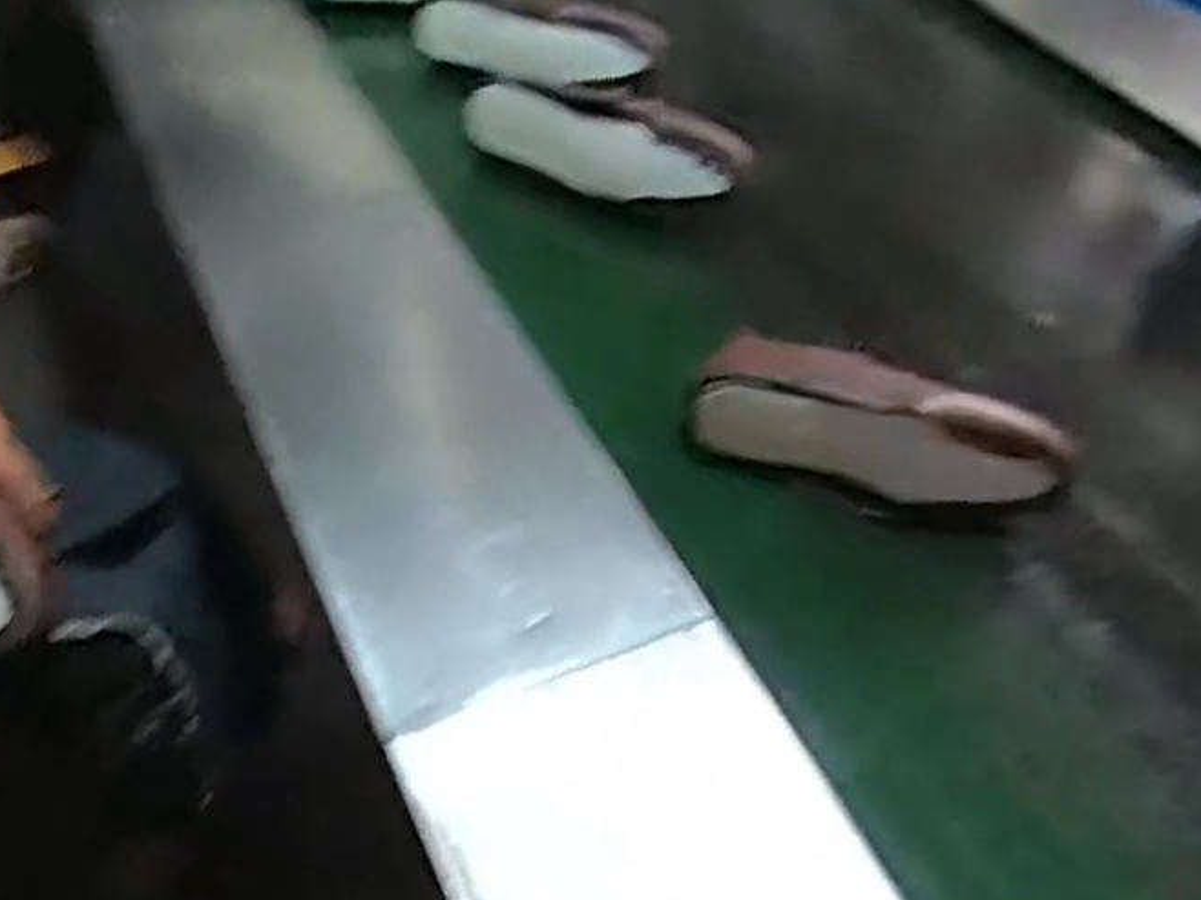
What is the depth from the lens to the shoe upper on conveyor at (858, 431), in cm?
87.3
